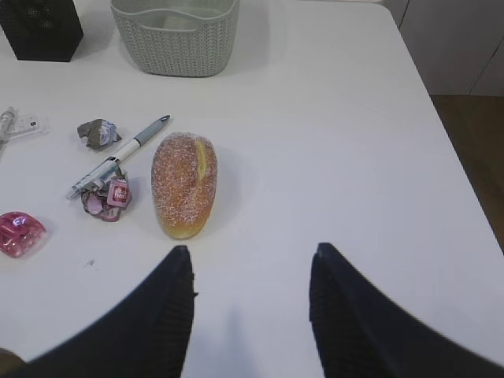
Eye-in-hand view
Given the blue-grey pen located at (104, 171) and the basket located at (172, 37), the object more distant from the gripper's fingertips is the basket.
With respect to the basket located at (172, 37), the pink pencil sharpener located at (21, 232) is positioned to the left in the frame.
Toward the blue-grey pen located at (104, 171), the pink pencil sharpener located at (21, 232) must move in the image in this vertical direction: up.
